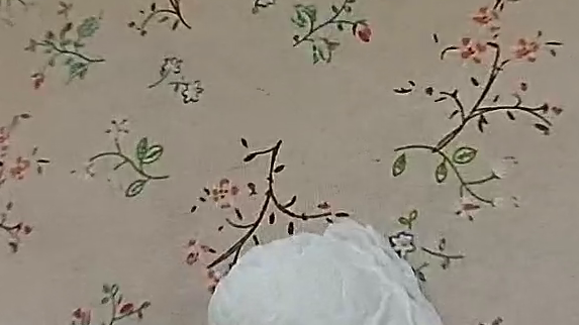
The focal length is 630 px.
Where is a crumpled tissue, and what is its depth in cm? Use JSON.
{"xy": [328, 324], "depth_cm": 17.4}
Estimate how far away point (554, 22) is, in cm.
21.5
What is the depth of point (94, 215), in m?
0.217
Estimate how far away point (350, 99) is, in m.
0.216
